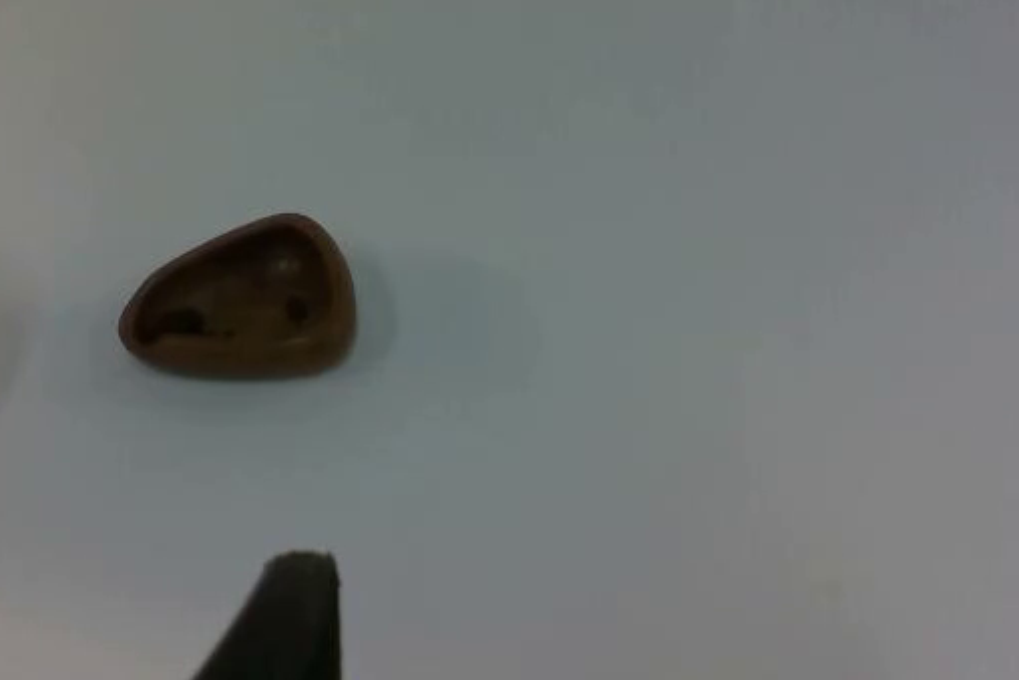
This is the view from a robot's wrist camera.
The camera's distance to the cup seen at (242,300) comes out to 50.8 centimeters.
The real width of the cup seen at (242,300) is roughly 9.0 centimeters.
